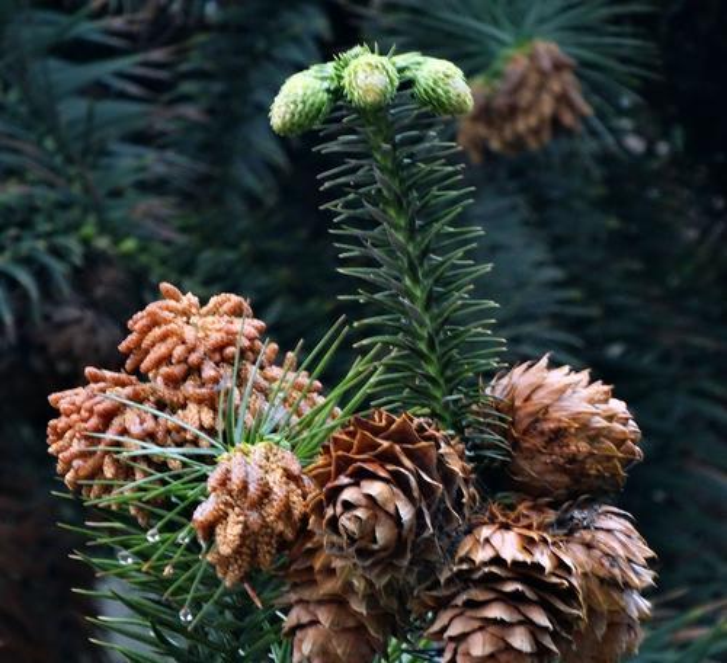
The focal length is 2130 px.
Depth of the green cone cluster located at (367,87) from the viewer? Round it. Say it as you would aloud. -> Forty centimetres.
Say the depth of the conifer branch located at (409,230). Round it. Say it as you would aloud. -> Forty-two centimetres.
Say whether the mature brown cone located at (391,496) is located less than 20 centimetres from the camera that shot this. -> No.
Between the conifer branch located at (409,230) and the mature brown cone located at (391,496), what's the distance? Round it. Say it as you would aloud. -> Six centimetres.
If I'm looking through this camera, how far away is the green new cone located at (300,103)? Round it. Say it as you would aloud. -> Forty centimetres.
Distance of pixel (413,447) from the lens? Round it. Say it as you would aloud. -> Thirty-nine centimetres.
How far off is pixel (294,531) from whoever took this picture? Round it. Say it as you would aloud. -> Thirty-nine centimetres.
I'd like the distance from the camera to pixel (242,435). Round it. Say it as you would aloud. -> Forty centimetres.
